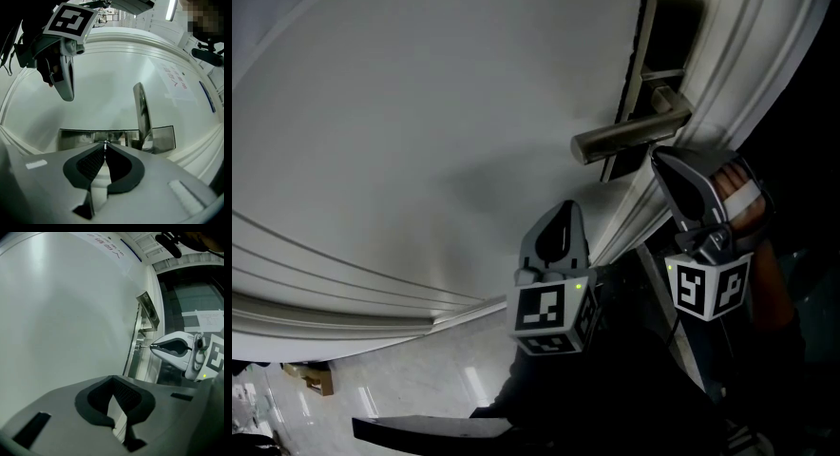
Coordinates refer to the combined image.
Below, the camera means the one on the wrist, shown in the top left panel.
In this picture, how far from the camera is pixel (100, 100)?
A) 40.3 centimetres
B) 9.2 centimetres
C) 19.3 centimetres
D) 4.4 centimetres
C)

Estimate how far from the lens pixel (125, 141) is.
A) 8.6 centimetres
B) 47.0 centimetres
C) 26.7 centimetres
D) 15.2 centimetres
D)

What's the depth of the metal lock plate at (78, 136) in this frame?
A) 15.2 centimetres
B) 26.1 centimetres
A)

Please report the distance between the lens and pixel (162, 85).
A) 32.9 centimetres
B) 22.3 centimetres
C) 48.5 centimetres
B)

whether pixel (102, 112) is farther from the viewer than pixel (104, 84)
A) No
B) Yes
A)

